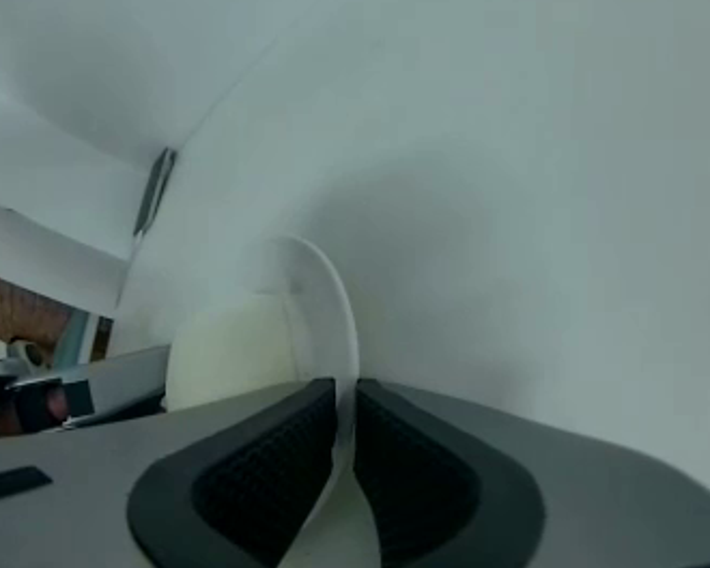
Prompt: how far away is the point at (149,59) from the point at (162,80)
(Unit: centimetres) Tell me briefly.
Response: Roughly 4.0 centimetres in a straight line.

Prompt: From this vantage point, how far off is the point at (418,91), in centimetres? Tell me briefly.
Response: Close to 16.6 centimetres.

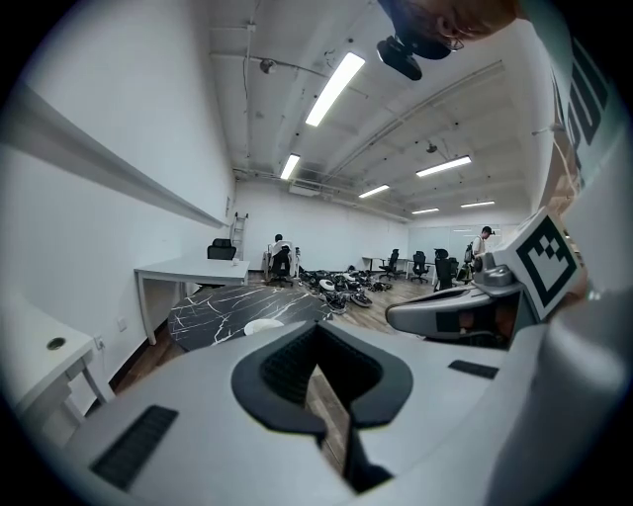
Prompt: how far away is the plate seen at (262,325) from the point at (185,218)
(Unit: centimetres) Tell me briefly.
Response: Roughly 215.4 centimetres in a straight line.

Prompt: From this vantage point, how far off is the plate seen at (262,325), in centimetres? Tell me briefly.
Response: Close to 51.9 centimetres.

